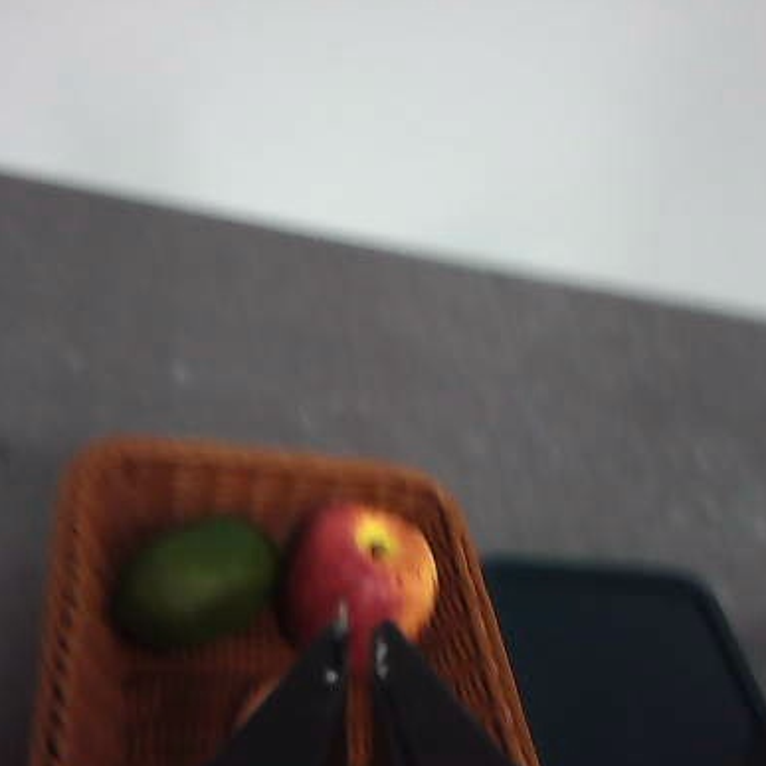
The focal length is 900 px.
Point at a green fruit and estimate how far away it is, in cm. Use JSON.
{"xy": [198, 584], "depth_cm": 38.7}
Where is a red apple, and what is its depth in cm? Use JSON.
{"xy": [363, 557], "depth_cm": 40.1}
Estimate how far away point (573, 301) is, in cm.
79.8
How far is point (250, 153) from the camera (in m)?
0.69
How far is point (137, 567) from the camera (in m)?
0.39
